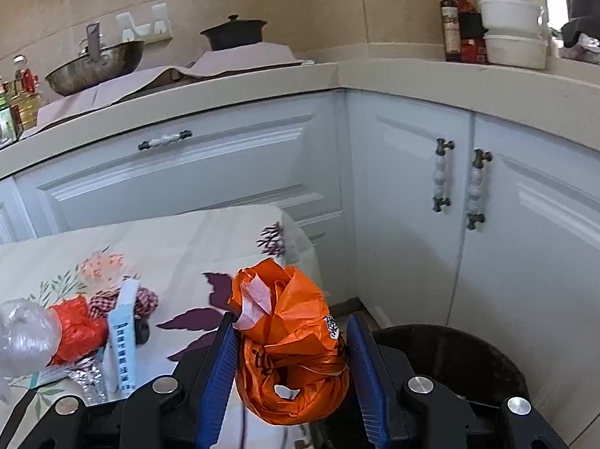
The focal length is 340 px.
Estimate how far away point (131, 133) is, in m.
0.634
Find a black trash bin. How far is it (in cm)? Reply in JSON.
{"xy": [458, 360], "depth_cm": 44.0}
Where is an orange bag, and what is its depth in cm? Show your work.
Location: (292, 340)
Endpoints: (243, 344), (340, 336)
Span in pixels = √((340 - 243)² + (344 - 336)²) = 97 px
Real span ≈ 3.3 cm
Distance = focal length × real span / span in pixels = 340 × 3.3 / 97 = 11.6 cm
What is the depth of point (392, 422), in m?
0.068
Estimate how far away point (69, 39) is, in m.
0.879
